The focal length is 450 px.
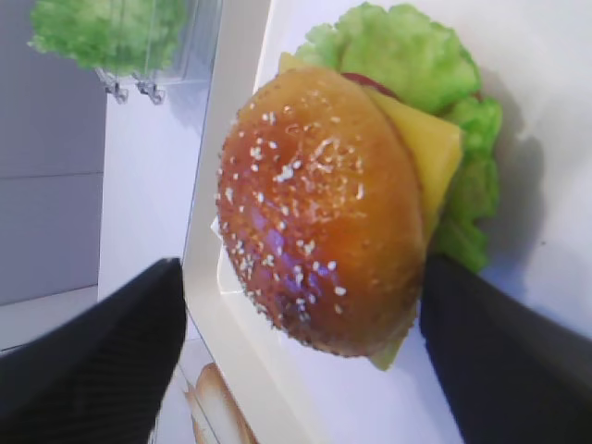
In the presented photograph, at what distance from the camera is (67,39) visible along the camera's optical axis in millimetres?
286

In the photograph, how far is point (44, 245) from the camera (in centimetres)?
100.1

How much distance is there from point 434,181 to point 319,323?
0.051 m

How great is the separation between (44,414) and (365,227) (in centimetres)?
7.7

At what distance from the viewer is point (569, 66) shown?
0.437 feet

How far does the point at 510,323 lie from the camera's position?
81mm

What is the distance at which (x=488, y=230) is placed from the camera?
16.0 centimetres

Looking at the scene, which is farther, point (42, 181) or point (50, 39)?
point (42, 181)

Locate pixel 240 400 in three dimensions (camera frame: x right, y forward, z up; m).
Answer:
(-0.036, 0.291, -0.127)

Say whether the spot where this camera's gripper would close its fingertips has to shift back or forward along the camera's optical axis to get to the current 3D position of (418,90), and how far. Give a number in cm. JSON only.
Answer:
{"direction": "forward", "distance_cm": 2.9}

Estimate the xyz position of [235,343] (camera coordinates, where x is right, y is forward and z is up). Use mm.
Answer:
(-44, 321, -101)

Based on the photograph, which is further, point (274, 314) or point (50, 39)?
point (50, 39)

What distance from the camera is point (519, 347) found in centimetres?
7.3

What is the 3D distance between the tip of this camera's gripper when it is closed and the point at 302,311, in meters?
0.011

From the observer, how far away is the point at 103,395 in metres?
0.077

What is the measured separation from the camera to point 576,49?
0.131 m

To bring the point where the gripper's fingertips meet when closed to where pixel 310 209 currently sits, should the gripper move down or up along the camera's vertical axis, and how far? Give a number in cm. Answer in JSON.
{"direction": "up", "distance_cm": 2.6}

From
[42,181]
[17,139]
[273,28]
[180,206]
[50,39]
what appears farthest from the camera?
[42,181]

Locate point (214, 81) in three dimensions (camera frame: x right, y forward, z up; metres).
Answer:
(-0.049, 0.266, 0.070)

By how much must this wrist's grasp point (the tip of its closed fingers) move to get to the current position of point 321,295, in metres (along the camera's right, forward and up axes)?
(0.006, 0.003, 0.002)

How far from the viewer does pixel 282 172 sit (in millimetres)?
126

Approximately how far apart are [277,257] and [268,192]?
0.062 ft

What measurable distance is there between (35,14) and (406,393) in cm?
32.0

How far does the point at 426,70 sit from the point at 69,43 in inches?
9.30

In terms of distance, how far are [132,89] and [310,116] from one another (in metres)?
0.398

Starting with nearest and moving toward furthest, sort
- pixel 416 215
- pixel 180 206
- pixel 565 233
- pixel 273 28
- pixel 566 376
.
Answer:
pixel 566 376, pixel 416 215, pixel 565 233, pixel 273 28, pixel 180 206
